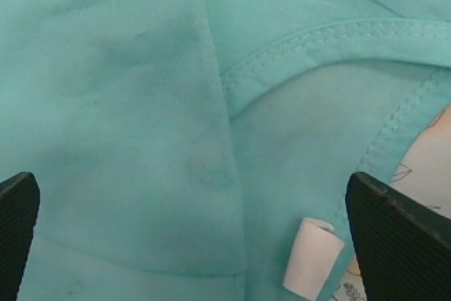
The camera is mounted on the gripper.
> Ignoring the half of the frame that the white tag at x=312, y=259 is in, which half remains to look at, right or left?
left
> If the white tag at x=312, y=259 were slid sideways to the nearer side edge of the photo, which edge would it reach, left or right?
right
